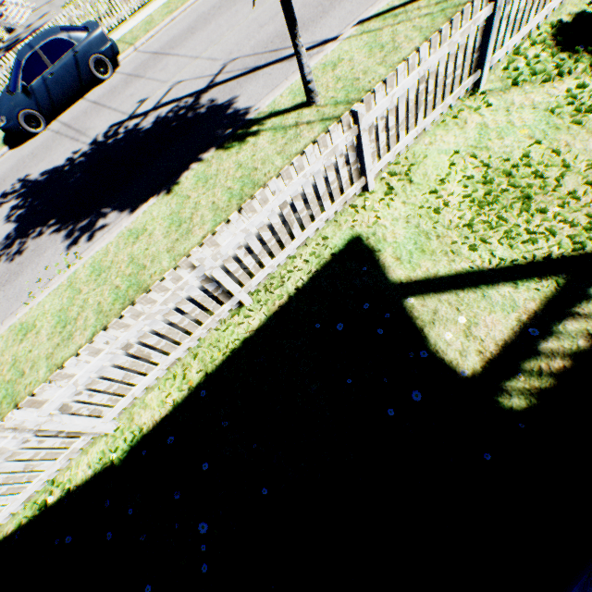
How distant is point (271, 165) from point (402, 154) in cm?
226

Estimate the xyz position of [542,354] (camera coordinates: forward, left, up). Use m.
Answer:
(2.91, -2.42, -0.58)

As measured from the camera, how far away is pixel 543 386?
2.80 m

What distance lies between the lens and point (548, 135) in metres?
3.97

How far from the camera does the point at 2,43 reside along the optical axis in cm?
2122

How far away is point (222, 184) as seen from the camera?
18.3ft

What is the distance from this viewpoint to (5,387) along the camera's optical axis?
16.4ft

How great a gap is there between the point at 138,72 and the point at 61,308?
9066mm

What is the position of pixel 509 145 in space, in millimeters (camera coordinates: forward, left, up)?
(4094, -2949, 2079)

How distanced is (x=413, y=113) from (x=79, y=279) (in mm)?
6427

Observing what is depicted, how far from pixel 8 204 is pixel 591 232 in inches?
505

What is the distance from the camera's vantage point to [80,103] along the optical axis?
10500 mm

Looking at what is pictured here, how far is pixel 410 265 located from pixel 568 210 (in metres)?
1.82

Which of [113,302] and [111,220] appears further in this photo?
[111,220]

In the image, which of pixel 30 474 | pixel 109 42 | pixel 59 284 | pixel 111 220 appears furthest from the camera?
pixel 109 42

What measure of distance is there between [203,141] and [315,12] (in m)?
4.86

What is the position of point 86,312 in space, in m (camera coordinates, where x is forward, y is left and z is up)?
(5.20, 3.68, -0.28)

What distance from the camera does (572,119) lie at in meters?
3.96

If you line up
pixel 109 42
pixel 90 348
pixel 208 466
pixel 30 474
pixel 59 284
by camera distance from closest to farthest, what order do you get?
1. pixel 90 348
2. pixel 208 466
3. pixel 30 474
4. pixel 59 284
5. pixel 109 42

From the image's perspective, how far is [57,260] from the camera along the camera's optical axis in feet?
21.1

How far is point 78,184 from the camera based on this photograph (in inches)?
304

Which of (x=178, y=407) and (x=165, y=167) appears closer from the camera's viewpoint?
(x=178, y=407)

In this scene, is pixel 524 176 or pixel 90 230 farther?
pixel 90 230
